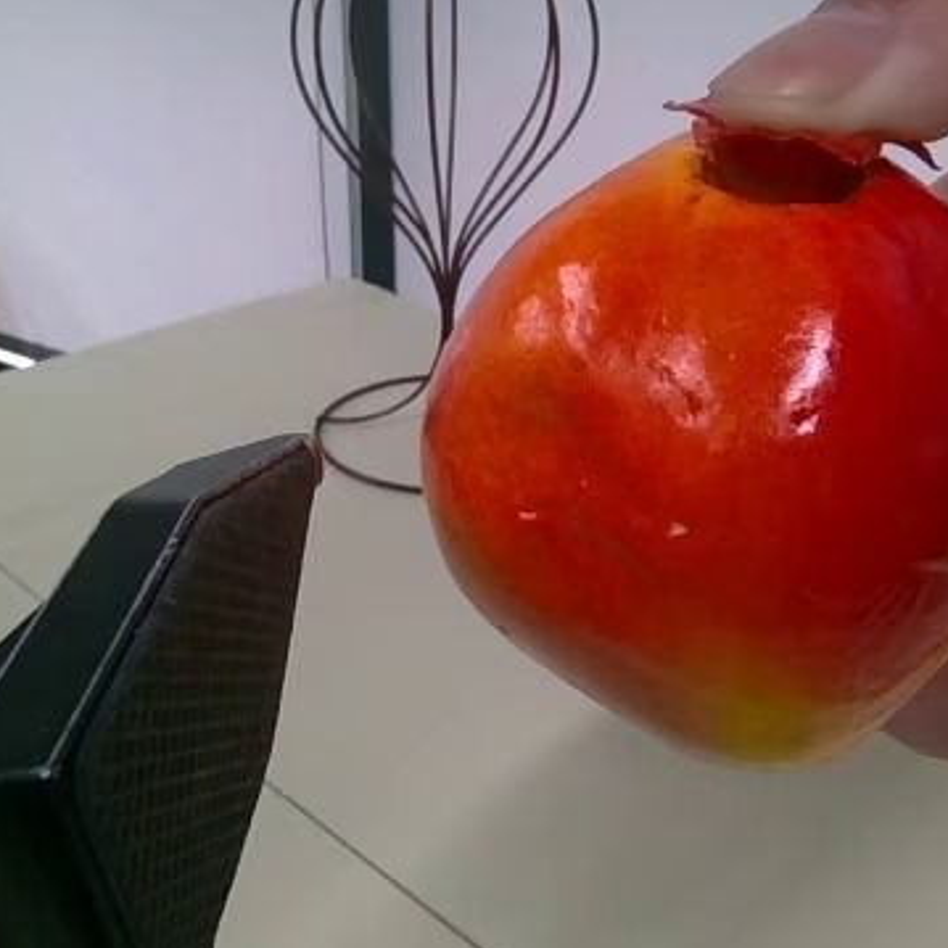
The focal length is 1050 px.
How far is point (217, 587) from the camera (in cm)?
7.6
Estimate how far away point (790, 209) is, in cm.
9.2
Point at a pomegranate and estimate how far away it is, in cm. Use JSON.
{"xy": [748, 479], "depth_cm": 8.7}
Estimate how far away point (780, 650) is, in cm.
10.0
